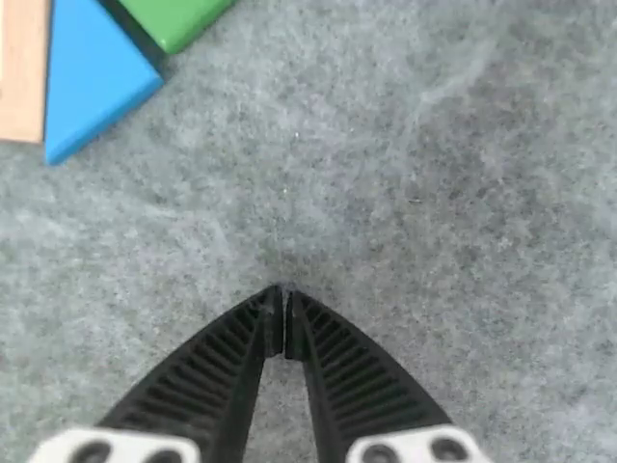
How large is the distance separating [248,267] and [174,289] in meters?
0.02

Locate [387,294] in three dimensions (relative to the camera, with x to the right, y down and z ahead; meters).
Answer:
(0.020, 0.018, 0.127)

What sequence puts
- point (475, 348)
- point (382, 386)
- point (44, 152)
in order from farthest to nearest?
1. point (475, 348)
2. point (44, 152)
3. point (382, 386)

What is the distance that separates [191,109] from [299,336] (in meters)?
0.07

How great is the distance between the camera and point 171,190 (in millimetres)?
117

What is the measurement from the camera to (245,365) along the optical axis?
9.5 centimetres

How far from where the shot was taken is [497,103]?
12.2cm

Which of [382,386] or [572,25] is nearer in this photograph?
[382,386]

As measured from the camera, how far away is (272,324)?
109 mm

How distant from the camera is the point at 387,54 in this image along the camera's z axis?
0.12 metres

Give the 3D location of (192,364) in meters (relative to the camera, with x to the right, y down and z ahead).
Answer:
(-0.028, 0.029, 0.096)

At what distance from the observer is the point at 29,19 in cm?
9.9

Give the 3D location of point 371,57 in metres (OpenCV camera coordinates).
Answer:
(0.014, -0.047, 0.117)

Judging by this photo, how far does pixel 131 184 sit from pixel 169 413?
0.201 ft

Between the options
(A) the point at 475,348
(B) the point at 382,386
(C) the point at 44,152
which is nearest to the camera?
(B) the point at 382,386

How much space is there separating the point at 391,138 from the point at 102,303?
92mm

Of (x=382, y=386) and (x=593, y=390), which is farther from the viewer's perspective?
(x=593, y=390)

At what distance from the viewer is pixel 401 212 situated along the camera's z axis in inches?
4.88

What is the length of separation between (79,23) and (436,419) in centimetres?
11.5

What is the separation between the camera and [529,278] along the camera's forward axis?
13.1 cm

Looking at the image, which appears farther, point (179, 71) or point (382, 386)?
point (179, 71)

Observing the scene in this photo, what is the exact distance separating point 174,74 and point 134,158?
2.4cm

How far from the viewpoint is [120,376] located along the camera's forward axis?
4.86 inches
